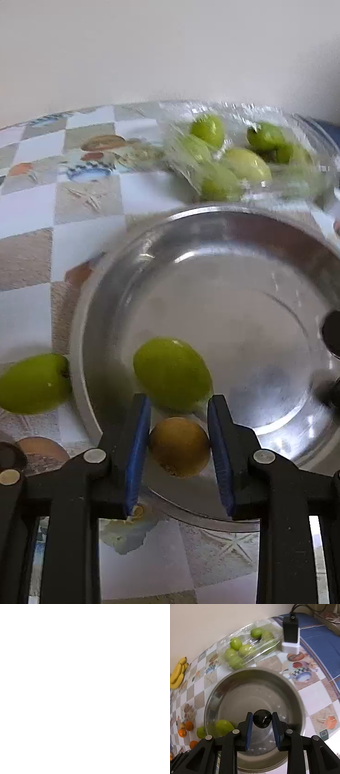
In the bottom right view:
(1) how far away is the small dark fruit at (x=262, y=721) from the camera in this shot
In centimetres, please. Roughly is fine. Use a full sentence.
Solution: The small dark fruit at (x=262, y=721) has a depth from the camera of 12 centimetres.
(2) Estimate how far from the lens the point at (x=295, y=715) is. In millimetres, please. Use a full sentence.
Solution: Relative to the camera, the point at (x=295, y=715) sits at a depth of 155 millimetres.
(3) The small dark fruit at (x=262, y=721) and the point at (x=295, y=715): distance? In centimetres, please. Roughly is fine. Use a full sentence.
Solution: The distance from the small dark fruit at (x=262, y=721) to the point at (x=295, y=715) is 8 centimetres.
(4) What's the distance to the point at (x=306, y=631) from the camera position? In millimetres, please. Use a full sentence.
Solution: The depth of the point at (x=306, y=631) is 242 millimetres.
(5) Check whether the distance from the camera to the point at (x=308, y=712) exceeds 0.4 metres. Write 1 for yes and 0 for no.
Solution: 0
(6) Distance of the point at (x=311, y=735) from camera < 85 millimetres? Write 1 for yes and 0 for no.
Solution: 0
